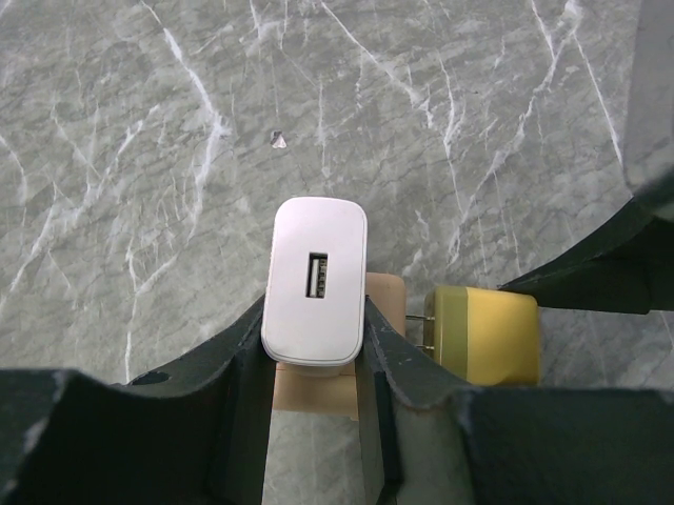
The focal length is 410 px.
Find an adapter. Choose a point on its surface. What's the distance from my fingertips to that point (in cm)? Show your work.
Where the fingertips would meet: at (319, 304), depth ≈ 14.9 cm
Adapter: at (314, 302), depth ≈ 11.1 cm
Forward = object depth - fingertip depth = 11.1 - 14.9 = -3.8 cm
Right of the fingertips ≈ 0.0 cm
Down from the fingertips ≈ -0.5 cm
Straight-line distance = sqrt(forward^2 + right^2 + down^2) = sqrt((-3.8)^2 + 0.0^2 + (-0.5)^2) = 3.8 cm
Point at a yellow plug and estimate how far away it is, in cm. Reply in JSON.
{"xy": [480, 331], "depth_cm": 17.3}
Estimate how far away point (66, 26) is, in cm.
29.1
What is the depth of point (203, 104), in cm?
26.8
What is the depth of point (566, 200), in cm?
24.4
